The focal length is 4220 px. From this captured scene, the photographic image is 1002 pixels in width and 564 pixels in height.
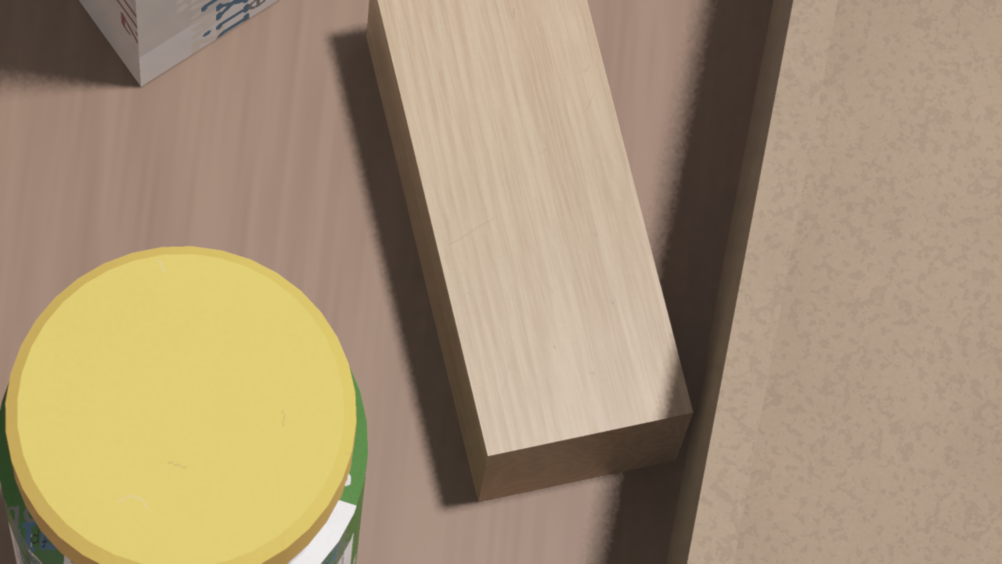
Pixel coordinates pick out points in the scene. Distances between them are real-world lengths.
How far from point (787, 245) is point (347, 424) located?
0.111 m

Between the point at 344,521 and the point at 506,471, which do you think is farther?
the point at 506,471

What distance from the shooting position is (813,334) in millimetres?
832

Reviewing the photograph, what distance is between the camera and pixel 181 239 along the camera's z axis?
32.80 inches

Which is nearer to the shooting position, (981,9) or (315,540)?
(315,540)

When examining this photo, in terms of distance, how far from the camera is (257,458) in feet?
2.239

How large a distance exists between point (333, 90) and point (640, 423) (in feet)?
0.337

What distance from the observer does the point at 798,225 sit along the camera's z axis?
83.8 cm

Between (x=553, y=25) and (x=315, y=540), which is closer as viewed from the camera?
(x=315, y=540)

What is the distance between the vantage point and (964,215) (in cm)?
84.1

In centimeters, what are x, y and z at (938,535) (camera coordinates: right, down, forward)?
(8.5, 4.9, 82.0)

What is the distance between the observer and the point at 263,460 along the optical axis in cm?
68.2

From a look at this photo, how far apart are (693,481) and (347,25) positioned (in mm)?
132

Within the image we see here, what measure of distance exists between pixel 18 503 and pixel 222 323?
46 mm

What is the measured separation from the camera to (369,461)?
821 millimetres

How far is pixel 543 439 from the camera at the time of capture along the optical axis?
0.790m

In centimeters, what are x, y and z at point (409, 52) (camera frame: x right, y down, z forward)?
(-1.8, -4.4, 81.2)
